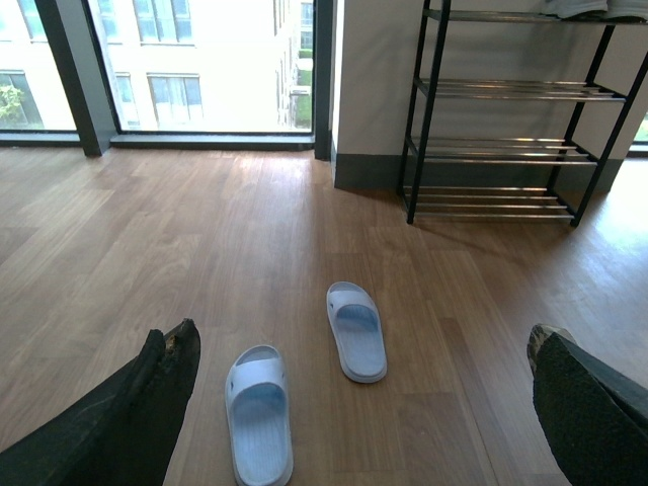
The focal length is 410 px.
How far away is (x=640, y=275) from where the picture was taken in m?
0.919

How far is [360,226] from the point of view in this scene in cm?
111.8

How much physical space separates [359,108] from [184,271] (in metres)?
0.674

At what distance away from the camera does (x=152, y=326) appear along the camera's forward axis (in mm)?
779

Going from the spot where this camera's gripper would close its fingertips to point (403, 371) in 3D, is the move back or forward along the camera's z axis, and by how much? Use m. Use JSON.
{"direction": "forward", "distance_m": 0.606}

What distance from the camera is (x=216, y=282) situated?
901mm

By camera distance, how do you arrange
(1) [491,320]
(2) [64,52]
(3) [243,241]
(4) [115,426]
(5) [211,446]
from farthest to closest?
1. (2) [64,52]
2. (3) [243,241]
3. (1) [491,320]
4. (5) [211,446]
5. (4) [115,426]

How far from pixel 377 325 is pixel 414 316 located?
98 millimetres

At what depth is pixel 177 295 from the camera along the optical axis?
2.828 feet

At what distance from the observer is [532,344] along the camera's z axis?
3.96 inches

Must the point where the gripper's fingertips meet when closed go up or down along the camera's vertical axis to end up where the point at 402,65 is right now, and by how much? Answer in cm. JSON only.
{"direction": "up", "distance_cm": 52.8}

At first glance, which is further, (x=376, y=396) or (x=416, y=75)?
(x=416, y=75)

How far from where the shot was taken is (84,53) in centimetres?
147.8

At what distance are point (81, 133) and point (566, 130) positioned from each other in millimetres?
1729

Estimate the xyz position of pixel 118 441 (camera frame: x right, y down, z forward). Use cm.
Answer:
(-3.4, 3.2, 6.7)

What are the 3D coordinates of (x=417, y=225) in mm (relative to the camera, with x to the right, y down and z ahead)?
(261, -64, 1121)

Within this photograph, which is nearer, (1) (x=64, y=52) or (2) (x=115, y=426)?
(2) (x=115, y=426)

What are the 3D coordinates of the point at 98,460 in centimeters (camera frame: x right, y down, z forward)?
(-3.5, 3.3, 6.2)

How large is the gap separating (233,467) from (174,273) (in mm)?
485

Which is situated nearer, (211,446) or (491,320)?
(211,446)

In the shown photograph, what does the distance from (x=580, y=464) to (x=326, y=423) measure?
0.599m

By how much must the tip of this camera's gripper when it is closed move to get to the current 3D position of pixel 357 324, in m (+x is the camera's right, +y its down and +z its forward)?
(0.056, 0.123, 0.666)

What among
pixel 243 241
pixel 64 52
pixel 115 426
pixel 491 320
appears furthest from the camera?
pixel 64 52

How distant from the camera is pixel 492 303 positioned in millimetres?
844

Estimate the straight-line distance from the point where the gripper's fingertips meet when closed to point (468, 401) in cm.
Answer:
64.3

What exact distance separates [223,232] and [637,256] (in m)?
1.050

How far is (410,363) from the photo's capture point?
72.0 centimetres
